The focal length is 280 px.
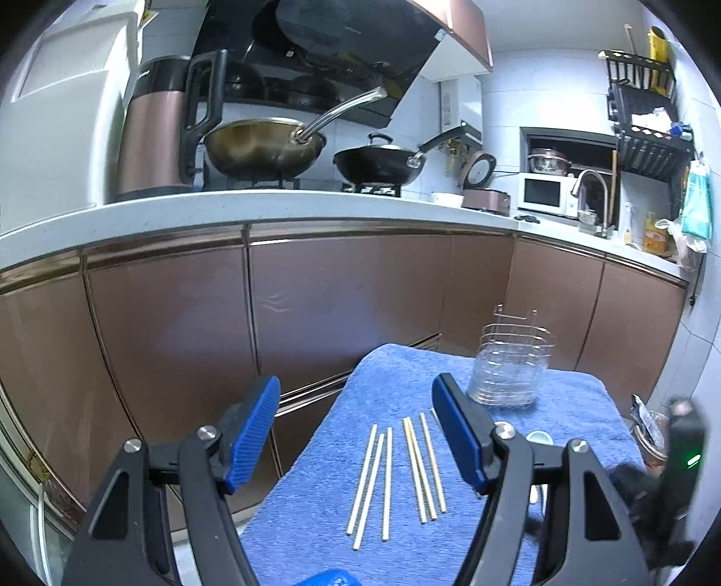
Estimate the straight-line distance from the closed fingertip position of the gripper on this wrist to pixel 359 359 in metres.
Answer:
0.497

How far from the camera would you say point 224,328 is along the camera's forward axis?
0.394 m

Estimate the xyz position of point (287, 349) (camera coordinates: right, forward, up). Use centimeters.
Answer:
(-12.6, 48.3, -8.3)

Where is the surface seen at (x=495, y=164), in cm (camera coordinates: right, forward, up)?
(88.1, 144.9, 89.0)

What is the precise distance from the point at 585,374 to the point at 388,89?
121.0 cm

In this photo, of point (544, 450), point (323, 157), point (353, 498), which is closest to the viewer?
point (544, 450)

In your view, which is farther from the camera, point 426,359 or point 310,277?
point 426,359

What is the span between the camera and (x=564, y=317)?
959 mm

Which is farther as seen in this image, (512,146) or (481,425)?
(512,146)

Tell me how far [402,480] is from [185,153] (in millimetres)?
554

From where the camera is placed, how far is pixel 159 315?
319 millimetres

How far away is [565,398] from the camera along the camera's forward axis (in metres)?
0.424

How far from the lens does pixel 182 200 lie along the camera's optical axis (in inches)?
11.55

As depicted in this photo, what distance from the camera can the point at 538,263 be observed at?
1.026 metres

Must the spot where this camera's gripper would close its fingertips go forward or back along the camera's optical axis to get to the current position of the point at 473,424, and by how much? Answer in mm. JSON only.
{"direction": "back", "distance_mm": 47}

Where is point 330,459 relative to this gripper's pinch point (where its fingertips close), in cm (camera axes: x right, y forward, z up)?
(-3.6, 20.2, -17.6)

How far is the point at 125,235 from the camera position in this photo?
254mm

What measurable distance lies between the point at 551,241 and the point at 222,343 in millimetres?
1233

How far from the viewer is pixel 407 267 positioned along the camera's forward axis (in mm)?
634

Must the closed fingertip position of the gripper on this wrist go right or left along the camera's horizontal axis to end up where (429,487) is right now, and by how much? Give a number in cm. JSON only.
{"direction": "right", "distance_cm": 9.1}

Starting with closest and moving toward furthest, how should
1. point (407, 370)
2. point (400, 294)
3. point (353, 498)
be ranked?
1. point (353, 498)
2. point (407, 370)
3. point (400, 294)

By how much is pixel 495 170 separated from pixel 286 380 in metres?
1.798

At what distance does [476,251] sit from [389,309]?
424 mm

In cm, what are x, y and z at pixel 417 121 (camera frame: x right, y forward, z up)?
(33.6, 126.4, 100.5)

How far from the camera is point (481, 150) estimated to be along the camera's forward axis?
1.489 metres

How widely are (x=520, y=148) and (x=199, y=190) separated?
181.5cm

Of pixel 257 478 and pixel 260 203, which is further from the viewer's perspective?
pixel 257 478
